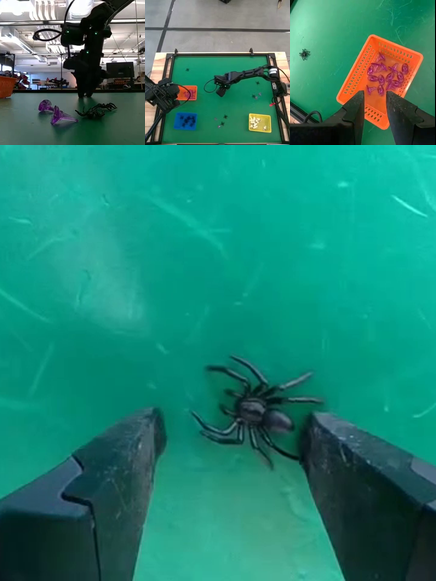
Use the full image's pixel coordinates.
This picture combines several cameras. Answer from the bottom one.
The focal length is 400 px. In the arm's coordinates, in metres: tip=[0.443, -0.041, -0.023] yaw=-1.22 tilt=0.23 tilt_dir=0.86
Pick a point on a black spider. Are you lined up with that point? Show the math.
Black spider: at (254, 414)
Where the gripper would land: (238, 428)
Gap right in the picture ≈ 0.004 m
Gap up in the picture ≈ 0.007 m
Picture right, in the arm's axes = (cos(yaw), sin(yaw)) = (cos(-1.22), sin(-1.22)) = (0.344, -0.939)
Picture up, in the arm's axes = (-sin(yaw), cos(yaw)) = (0.939, 0.344)
Move = gap right × picture right + gap up × picture up = 0.004 × (0.344, -0.939) + 0.007 × (0.939, 0.344) = (0.008, -0.001) m
Goal = tip + move = (0.443, -0.041) + (0.008, -0.001) = (0.451, -0.042) m
Distance to move = √(0.008² + (-0.001)²) = 0.008 m
Lined up (within 0.02 m)? 0.008 < 0.02, so yes
